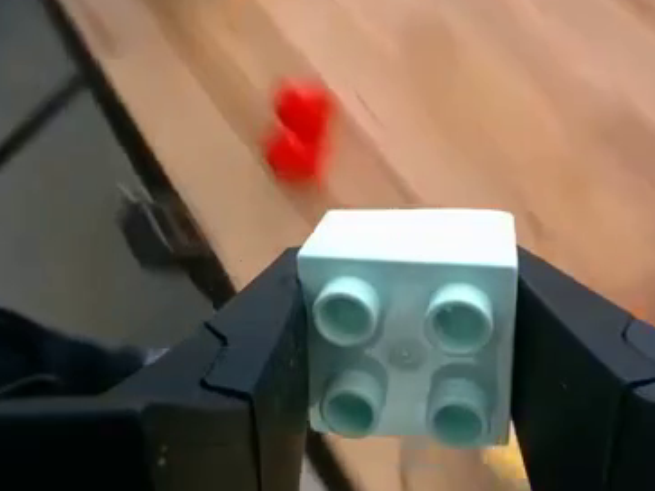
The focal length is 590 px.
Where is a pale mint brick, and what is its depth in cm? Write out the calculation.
Location: (408, 316)
Opposite edges: (407, 210), (407, 435)
Span in the image = 435 − 210 = 225 px
Physical span ≈ 3.6 cm
Distance from the camera = focal length × physical span ÷ span in the image = 590 × 3.6 ÷ 225 = 9.4 cm
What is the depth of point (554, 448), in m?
0.076
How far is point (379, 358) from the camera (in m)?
0.090
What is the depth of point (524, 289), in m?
0.086
